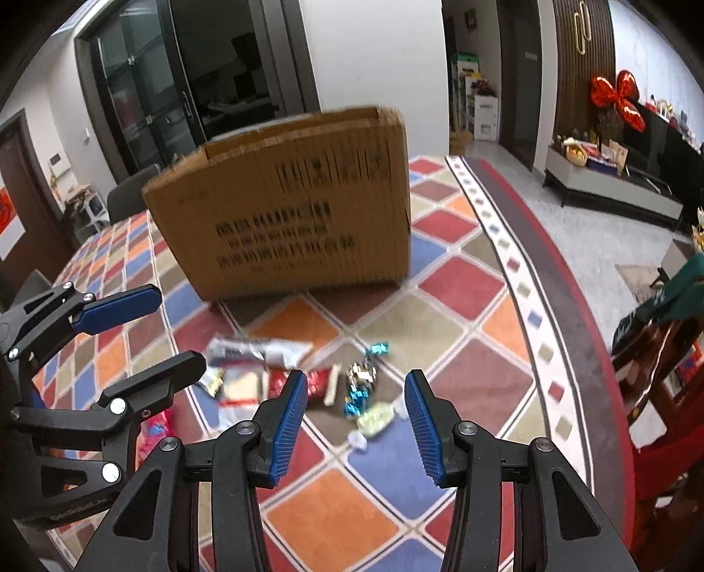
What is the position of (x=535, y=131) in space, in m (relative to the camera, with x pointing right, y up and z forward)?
(1.699, 1.635, 1.768)

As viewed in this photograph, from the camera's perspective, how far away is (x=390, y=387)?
19.8cm

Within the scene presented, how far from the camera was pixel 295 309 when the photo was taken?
0.263 m

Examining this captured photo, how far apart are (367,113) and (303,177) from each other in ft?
0.513

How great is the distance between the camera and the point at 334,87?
0.931 meters

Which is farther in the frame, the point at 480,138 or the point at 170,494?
the point at 480,138

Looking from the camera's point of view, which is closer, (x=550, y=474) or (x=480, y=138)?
(x=550, y=474)

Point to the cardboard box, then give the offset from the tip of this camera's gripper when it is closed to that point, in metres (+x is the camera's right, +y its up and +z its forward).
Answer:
(290,207), offset (-0.053, 0.111, 0.068)

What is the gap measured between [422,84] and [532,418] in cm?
129.5

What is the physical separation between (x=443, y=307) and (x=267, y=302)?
0.177 metres

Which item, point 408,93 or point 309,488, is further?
point 408,93

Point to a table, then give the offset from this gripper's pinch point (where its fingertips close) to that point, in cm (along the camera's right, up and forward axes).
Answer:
(462, 286), offset (10.3, 5.3, 12.4)

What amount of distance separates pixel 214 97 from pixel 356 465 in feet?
13.536

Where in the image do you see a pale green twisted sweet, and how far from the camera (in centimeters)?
(374, 418), 17.5 centimeters

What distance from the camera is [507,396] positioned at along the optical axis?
17.7 cm

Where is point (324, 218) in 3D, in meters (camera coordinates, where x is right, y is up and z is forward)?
(-0.025, 0.067, 0.205)

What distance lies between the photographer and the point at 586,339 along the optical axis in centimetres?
18.6

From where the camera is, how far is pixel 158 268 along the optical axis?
1.200 feet

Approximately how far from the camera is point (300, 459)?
0.169 meters

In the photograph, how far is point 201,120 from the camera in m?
1.110
